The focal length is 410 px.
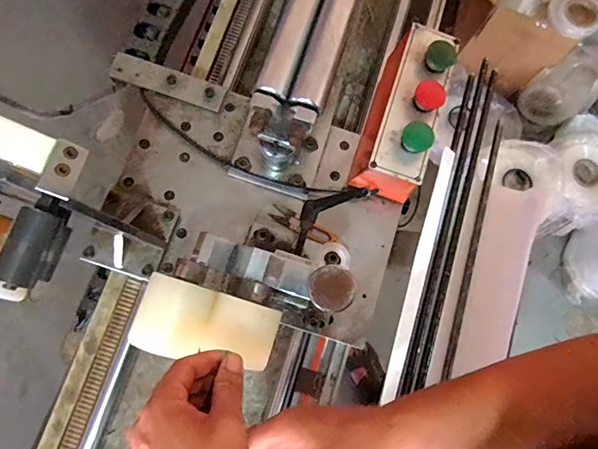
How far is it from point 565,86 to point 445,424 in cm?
147.0

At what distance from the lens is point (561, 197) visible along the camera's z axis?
52.64 inches

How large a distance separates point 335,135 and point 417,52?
0.515 ft

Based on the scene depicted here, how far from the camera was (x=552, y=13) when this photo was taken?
1210 millimetres

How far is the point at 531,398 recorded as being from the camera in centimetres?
33.7

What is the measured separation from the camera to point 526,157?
1313 mm

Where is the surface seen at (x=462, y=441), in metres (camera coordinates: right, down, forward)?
(0.132, 0.175, 0.332)

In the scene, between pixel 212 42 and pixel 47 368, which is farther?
pixel 47 368

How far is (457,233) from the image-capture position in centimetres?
59.9

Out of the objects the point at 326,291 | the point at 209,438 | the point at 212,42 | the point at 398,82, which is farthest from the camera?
the point at 212,42

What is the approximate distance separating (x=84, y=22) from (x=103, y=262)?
1.461 m

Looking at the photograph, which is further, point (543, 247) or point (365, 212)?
point (543, 247)

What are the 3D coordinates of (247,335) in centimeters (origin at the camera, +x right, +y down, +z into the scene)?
(-5.1, 11.1, 41.2)

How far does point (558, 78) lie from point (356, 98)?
1.049 meters

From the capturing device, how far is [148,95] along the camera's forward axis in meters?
0.606

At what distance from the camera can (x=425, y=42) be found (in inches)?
21.89

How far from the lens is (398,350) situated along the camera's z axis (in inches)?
20.59

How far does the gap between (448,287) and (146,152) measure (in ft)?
1.550

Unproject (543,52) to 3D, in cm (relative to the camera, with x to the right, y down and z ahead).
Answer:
(77.8, -54.7, 131.2)

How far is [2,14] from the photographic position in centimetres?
145.0

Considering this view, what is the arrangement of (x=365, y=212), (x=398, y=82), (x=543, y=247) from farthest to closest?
(x=543, y=247) > (x=365, y=212) > (x=398, y=82)

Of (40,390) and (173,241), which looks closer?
(173,241)

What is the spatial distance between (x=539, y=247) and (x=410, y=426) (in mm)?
1362
